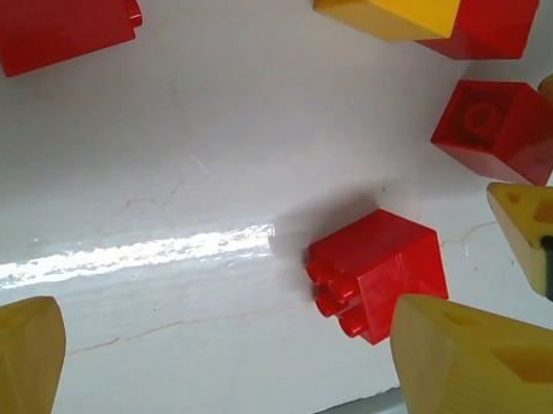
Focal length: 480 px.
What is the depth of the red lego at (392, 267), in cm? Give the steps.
True span ≈ 5.3 cm
Opposite edges: (317, 307), (437, 245)
Apparent span = sqrt((437 - 317)^2 + (307 - 245)^2) = 135 px
Depth = focal length * true span / apparent span = 480 * 5.3 / 135 = 18.8 cm
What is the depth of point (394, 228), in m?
0.189
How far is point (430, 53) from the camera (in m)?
0.204
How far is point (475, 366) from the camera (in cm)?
6.4
